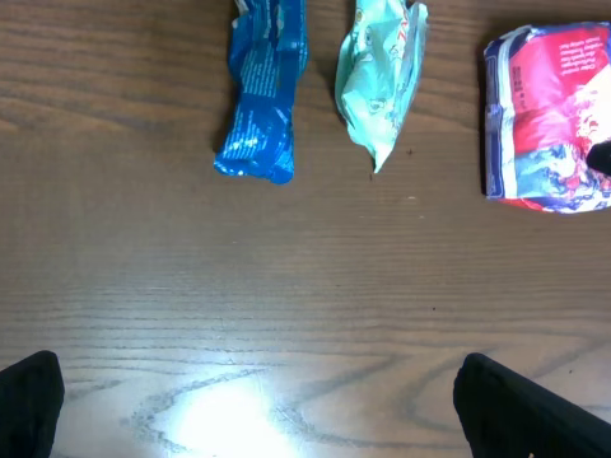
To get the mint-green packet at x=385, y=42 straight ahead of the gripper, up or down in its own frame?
up
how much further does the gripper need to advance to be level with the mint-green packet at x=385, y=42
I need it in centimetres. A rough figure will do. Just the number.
24
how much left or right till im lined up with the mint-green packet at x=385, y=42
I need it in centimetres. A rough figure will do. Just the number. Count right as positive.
9
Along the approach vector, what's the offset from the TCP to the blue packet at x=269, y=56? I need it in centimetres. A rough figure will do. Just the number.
23
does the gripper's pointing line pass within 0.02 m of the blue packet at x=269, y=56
nope
